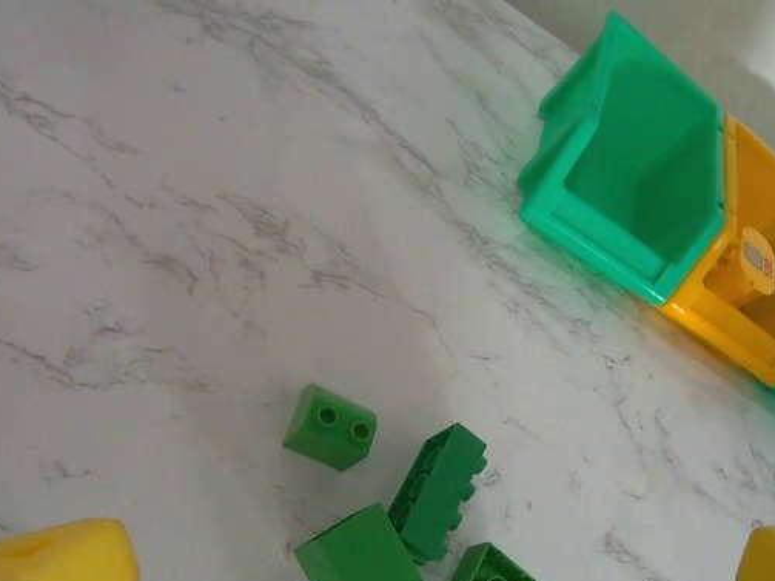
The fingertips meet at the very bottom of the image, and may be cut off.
- How far off are the gripper fingertips from the smaller sloped green lego at [424, 512]? Report lengths in cm. No need to be exact. Tell me briefly.
- Estimated at 17 cm.
- Specify the displacement of the fingertips to the square green brick at [362, 574], resolved along the gripper's left-right, up-down and forward-back axes. Report lengths in cm. No need to be exact. Reply in plain English.
- To get to the square green brick at [362, 574]: 3 cm left, 11 cm down and 10 cm forward.
- How far are the gripper fingertips from the yellow-orange container at [766, 335]? Report lengths in cm. No need to be exact. Tell me briefly.
- Estimated at 42 cm.
